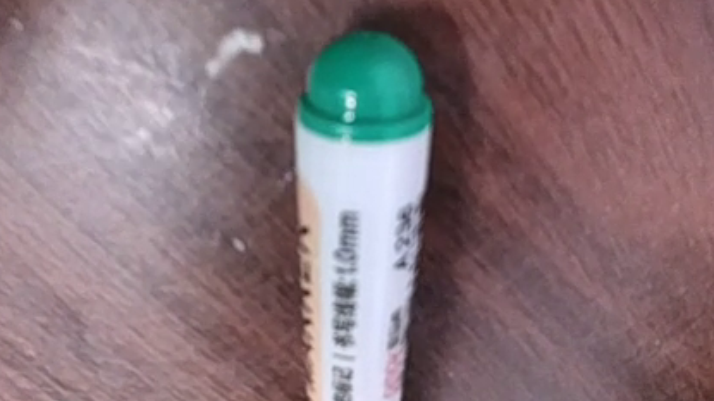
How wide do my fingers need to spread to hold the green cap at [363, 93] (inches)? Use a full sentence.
The green cap at [363, 93] is roughly 0.4 in across.
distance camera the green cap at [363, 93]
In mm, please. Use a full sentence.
The green cap at [363, 93] is at a depth of 48 mm.
